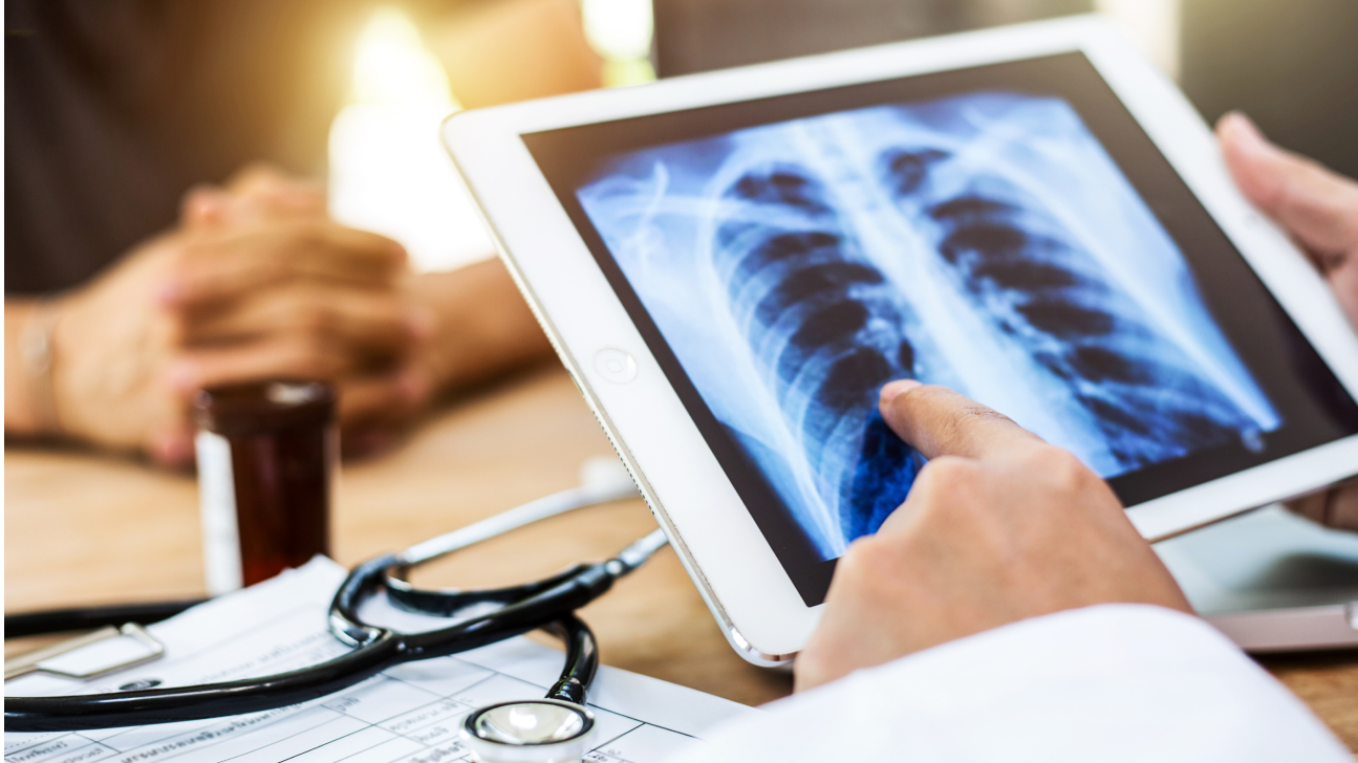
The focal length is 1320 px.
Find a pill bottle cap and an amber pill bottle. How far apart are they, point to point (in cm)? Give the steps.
Pill bottle cap: at (263, 406), depth ~ 38.6 cm
Amber pill bottle: at (265, 478), depth ~ 38.8 cm
Difference in the image plane ~ 2.1 cm
Depth difference = 38.8 - 38.6 = 0.2 cm
Distance = sqrt(difference in the image plane**2 + depth difference**2) = sqrt(2.1**2 + 0.2**2) = 2.1 cm
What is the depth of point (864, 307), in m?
0.336
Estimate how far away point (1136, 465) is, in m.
0.333
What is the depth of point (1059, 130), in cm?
39.3
